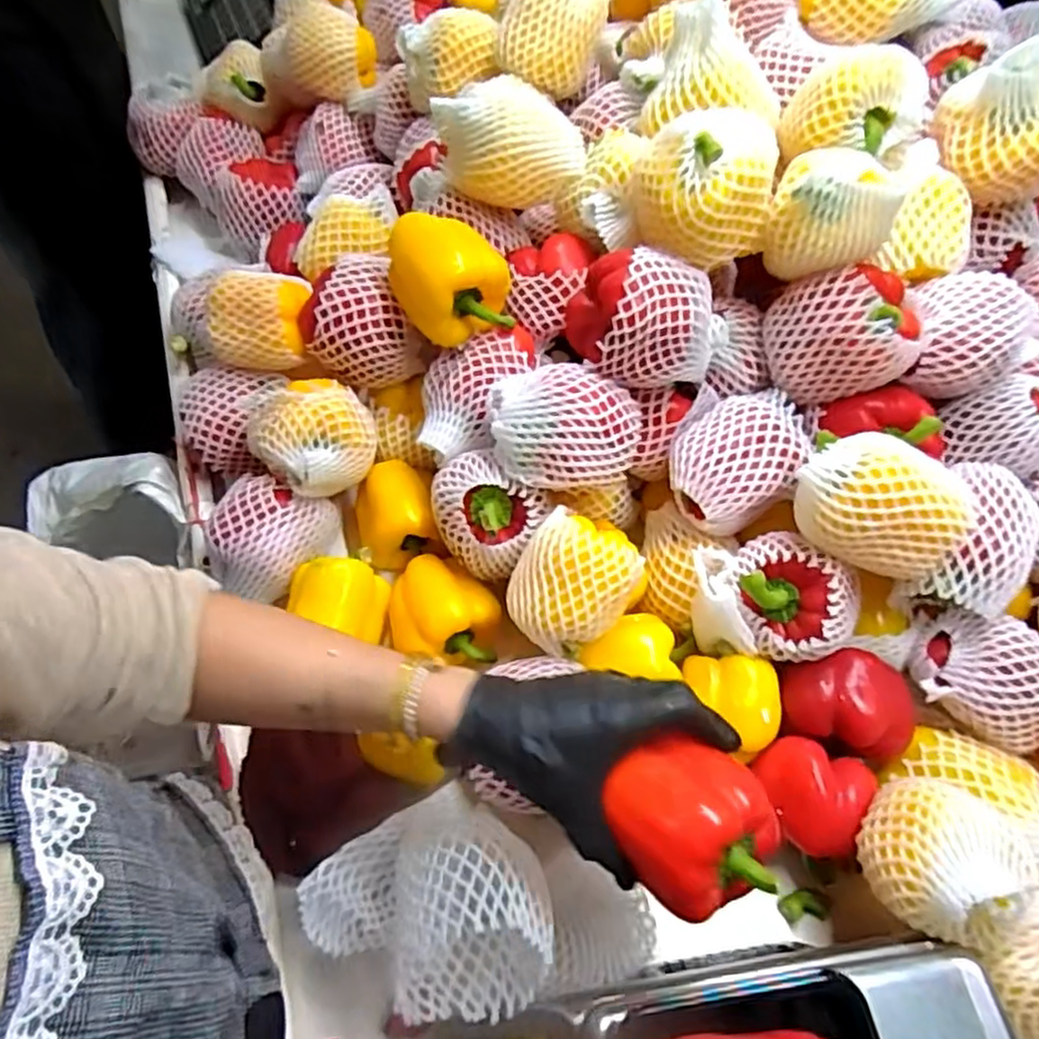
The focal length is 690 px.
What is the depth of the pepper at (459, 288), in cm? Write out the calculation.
Endpoints: (451, 218), (451, 348)
Physical span ≈ 10.5 cm
Span in the image = 348 - 218 = 130 px
Distance = focal length · physical span / span in the image = 690 · 10.5 / 130 = 55.7 cm
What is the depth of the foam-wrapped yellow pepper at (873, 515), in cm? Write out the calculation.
Endpoints: (793, 506), (974, 506)
Physical span ≈ 12.4 cm
Span in the image = 974 - 793 = 181 px
Distance = focal length · physical span / span in the image = 690 · 12.4 / 181 = 47.3 cm
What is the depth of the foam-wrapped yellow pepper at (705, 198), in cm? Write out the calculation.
Endpoints: (707, 109), (707, 270)
Physical span ≈ 11.7 cm
Span in the image = 270 - 109 = 161 px
Distance = focal length · physical span / span in the image = 690 · 11.7 / 161 = 50.1 cm
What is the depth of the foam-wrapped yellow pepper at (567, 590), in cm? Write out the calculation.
Endpoints: (520, 631), (621, 531)
Physical span ≈ 10.1 cm
Span in the image = √((621 - 520)² + (631 - 531)²) = 142 px
Distance = focal length · physical span / span in the image = 690 · 10.1 / 142 = 49.1 cm
